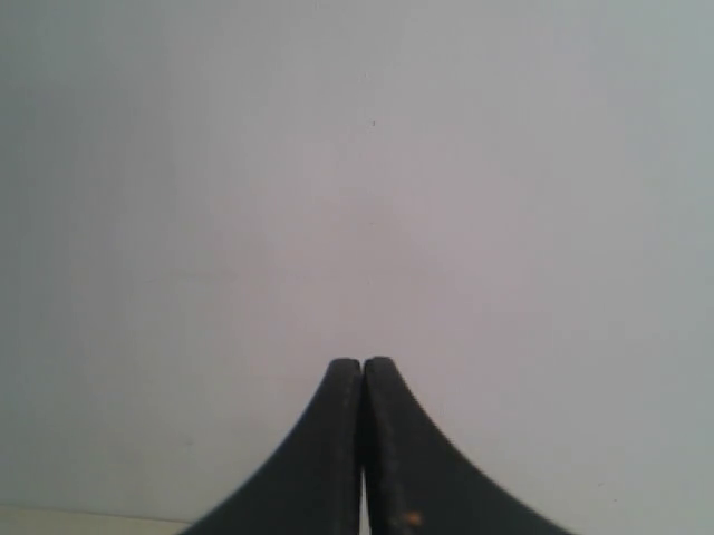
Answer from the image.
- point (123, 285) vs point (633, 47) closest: point (633, 47)
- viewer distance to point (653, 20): 51.3 cm
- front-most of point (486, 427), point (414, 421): point (414, 421)
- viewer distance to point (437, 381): 64.2 cm
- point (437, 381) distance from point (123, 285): 41.6 cm
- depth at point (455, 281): 61.1 cm
